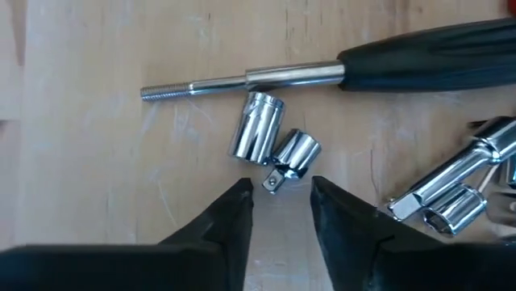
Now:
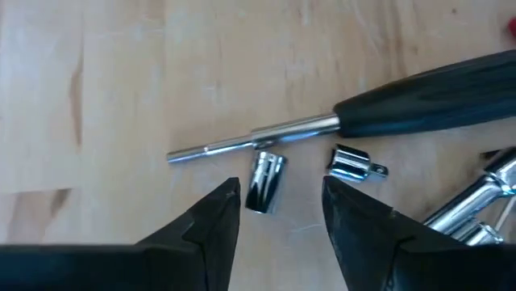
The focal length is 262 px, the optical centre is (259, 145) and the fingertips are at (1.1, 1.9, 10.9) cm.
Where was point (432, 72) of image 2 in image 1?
[442, 29]
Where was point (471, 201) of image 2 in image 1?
[460, 165]
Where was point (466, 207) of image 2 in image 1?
[454, 170]
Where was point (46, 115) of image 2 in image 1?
out of view
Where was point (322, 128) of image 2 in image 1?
[324, 76]
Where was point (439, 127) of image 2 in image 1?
[442, 85]
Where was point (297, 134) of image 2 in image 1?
[296, 80]
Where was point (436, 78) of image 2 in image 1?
[445, 33]
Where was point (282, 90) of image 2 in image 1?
[281, 32]
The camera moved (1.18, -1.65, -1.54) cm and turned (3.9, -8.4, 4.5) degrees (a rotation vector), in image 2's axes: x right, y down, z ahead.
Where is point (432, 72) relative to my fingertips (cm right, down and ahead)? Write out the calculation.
In image 1: (442, 29)
Lens distortion: small
Corrected for the turn = (442, 29) rotated by (-3.9, 8.4, -4.5) degrees = (488, 21)
Disparity in x = 488 - 432 = 56 px
Pixels from centre = 488 - 259 = 229 px
Depth = (focal length · move right - pixels from centre · move ahead) / disparity = (262 · 1.18 - 229 · (-1.54)) / 56 = (309.16 - (-352.66)) / 56 = 661.82 / 56 = 11.8 cm
Right of the camera = (x - centre x) · depth / focal length = (432 - 259) · 11.8 / 262 = 7.8 cm
Down from the camera = (y - centre y) · depth / focal length = (72 - 145) · 11.8 / 262 = -3.3 cm
From the fingertips = (right, down, depth) - fingertips = (7.8, -3.3, 11.8) - (1.1, 1.9, 10.9) = (6.7, -5.2, 0.9) cm
Would closing now pinch that exact spot? no
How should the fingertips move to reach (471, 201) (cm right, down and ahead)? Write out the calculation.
In image 1: (460, 165)
Lens distortion: small
Corrected for the turn = (460, 165) rotated by (-3.9, 8.4, -4.5) degrees = (533, 167)
Disparity in x = 533 - 471 = 62 px
Pixels from centre = 533 - 259 = 274 px
Depth = (focal length · move right - pixels from centre · move ahead) / disparity = (262 · 1.18 - 274 · (-1.54)) / 62 = (309.16 - (-421.96)) / 62 = 731.12 / 62 = 11.8 cm
Right of the camera ≈ 9.7 cm
Down from the camera ≈ 2.5 cm
From the fingertips = (right, down, depth) - fingertips = (9.7, 2.5, 11.8) - (1.1, 1.9, 10.9) = (8.6, 0.6, 0.9) cm
Would closing now pinch that exact spot? no
